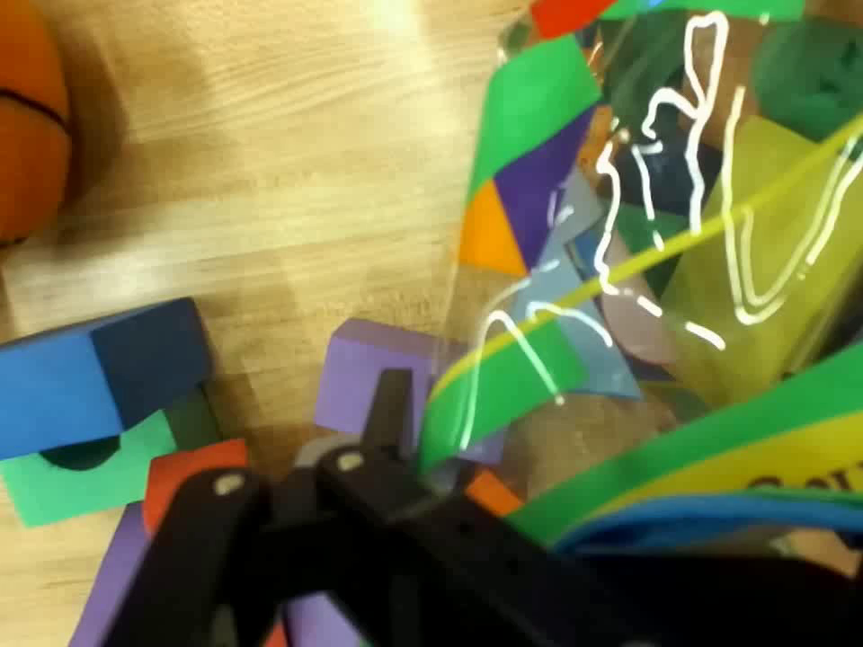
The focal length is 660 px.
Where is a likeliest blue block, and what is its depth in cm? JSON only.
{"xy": [68, 385], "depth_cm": 21.7}
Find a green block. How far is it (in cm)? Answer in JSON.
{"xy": [81, 479], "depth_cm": 26.3}
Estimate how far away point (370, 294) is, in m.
0.283
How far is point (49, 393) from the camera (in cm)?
21.7
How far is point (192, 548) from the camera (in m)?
0.091
